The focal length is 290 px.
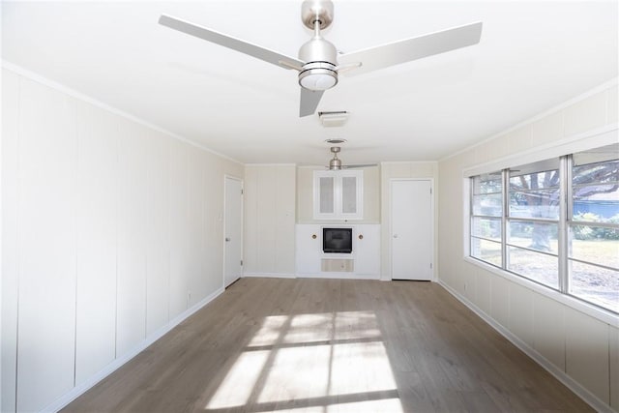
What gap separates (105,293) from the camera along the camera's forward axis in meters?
2.56

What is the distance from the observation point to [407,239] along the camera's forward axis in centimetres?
579

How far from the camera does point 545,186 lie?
284 cm

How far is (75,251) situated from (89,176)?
620mm

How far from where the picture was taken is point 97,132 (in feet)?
8.16

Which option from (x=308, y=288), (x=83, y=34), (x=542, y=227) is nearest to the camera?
(x=83, y=34)

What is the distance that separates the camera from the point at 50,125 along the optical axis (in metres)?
2.10

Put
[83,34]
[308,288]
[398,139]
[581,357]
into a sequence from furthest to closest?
[308,288]
[398,139]
[581,357]
[83,34]

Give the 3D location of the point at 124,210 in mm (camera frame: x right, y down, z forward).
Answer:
(-1773, 37, 2781)

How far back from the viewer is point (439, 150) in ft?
15.1

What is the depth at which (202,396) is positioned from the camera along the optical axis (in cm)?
230

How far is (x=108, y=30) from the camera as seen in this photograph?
4.79 ft

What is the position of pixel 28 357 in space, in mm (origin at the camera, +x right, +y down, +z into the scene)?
(-1879, 1009, 1942)

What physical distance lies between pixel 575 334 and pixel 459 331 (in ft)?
4.17

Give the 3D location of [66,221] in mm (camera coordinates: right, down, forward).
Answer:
(-1850, 118, 2209)

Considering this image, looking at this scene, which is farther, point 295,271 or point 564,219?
point 295,271

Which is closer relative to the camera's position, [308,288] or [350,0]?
[350,0]

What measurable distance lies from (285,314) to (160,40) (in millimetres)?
3479

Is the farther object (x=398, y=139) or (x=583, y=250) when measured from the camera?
(x=398, y=139)

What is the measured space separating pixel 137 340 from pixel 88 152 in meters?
1.91

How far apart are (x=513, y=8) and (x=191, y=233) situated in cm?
393

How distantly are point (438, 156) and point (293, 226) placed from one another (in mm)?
3095

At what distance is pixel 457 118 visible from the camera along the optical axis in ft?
9.55
